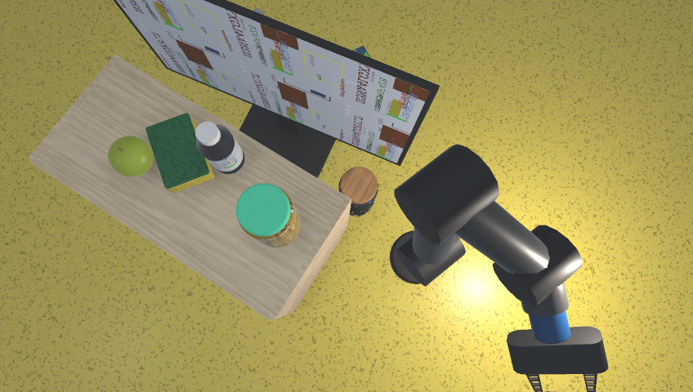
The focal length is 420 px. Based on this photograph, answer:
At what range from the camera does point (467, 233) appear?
54.4 centimetres

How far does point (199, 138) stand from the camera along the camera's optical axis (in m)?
0.556

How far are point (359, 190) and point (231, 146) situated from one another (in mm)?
312

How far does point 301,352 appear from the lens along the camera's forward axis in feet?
2.950

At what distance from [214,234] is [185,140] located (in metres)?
0.152

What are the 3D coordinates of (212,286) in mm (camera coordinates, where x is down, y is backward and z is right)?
(200, -926, -295)

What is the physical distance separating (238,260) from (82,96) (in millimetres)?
381

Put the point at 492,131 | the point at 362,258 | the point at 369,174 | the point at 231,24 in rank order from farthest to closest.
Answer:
the point at 492,131, the point at 362,258, the point at 369,174, the point at 231,24

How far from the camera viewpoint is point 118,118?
684mm

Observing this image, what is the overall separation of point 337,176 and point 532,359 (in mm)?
545

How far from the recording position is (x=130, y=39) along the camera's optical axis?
105.5cm

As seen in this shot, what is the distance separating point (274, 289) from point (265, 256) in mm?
53

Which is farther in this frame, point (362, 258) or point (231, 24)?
point (362, 258)

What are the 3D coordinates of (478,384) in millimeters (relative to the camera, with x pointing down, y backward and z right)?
(401, -892, 281)

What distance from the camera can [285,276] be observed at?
2.077ft

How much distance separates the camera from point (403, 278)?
2.971 ft

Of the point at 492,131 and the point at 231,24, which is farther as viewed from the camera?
the point at 492,131

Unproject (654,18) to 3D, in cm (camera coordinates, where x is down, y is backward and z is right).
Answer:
(-46.6, -109.7, 80.6)

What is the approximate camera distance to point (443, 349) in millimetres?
906

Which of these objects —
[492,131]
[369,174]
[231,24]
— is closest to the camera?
[231,24]

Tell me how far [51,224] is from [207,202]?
541 millimetres

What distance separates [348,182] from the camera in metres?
0.839
